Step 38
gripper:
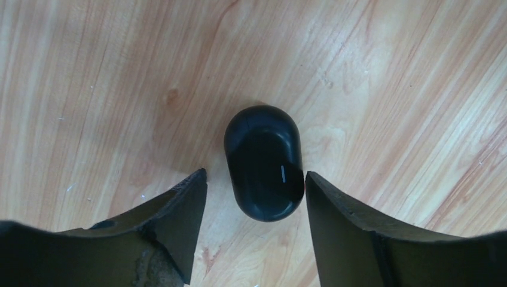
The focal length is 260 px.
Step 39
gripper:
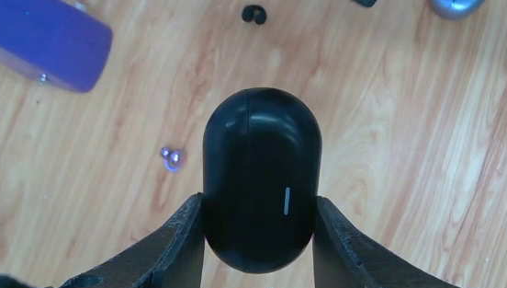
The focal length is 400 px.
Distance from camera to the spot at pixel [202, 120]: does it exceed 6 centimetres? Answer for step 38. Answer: Yes.
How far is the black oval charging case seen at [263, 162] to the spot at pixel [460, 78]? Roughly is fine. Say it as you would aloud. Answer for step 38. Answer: Twelve centimetres.
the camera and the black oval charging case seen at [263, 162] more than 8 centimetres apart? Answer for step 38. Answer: Yes.
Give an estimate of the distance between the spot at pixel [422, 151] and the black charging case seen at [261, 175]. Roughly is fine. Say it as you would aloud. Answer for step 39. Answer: Twenty-nine centimetres.
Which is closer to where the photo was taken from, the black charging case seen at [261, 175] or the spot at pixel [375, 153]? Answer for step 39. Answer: The black charging case seen at [261, 175].
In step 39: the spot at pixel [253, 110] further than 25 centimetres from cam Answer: No.
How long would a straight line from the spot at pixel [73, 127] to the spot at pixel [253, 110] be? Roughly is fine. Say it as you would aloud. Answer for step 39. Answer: Forty-one centimetres.
